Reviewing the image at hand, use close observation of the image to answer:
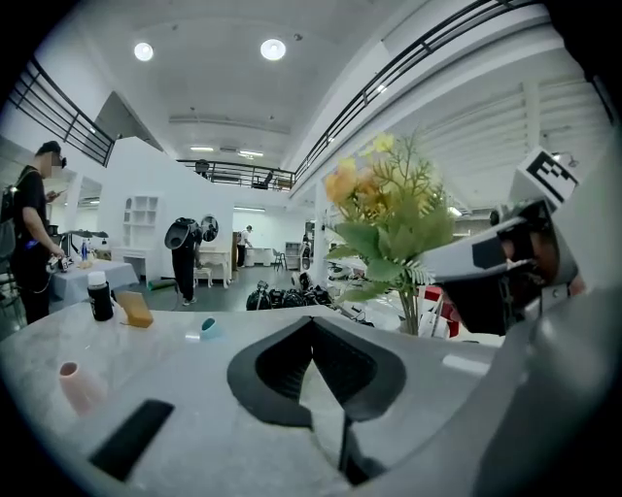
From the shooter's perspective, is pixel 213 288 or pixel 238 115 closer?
pixel 213 288

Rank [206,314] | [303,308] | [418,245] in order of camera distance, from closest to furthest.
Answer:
1. [418,245]
2. [206,314]
3. [303,308]

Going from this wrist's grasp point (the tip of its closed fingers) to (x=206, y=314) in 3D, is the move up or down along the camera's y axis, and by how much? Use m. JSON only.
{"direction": "down", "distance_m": 0.213}

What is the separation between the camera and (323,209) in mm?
2951

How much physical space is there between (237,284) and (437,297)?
11.821ft

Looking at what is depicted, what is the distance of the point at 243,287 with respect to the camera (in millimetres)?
2877

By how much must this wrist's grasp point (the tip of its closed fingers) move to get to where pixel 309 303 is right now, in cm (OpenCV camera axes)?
(-3.3, 68.4, 162.9)

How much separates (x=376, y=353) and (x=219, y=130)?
7427 millimetres

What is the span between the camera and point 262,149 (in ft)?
18.57

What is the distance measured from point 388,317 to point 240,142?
753.2 cm

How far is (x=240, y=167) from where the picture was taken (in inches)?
182.33

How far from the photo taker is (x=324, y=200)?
9.760 ft

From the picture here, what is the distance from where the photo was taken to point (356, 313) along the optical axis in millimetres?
1832

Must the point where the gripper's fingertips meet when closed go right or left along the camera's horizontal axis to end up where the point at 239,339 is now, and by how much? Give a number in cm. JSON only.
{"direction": "left", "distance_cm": 21.4}

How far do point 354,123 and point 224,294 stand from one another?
3.54 m

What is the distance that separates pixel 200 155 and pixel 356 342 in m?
7.45

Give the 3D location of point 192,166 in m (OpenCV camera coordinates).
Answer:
(-4.080, -2.673, 3.897)

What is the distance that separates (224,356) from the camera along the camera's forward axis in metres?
0.25

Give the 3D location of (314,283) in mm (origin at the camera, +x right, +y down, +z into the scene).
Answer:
(58, 813, 2910)

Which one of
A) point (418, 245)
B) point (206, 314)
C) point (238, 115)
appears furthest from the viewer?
point (238, 115)

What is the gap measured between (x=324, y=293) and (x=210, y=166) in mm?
5425

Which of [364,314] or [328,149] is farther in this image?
[328,149]

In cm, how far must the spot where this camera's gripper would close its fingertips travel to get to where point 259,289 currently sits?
182.3

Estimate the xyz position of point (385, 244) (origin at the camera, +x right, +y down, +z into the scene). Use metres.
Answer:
(0.068, 0.000, 0.127)

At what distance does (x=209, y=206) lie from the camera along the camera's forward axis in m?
2.93

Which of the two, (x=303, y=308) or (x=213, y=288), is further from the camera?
(x=213, y=288)

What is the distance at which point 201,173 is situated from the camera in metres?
4.02
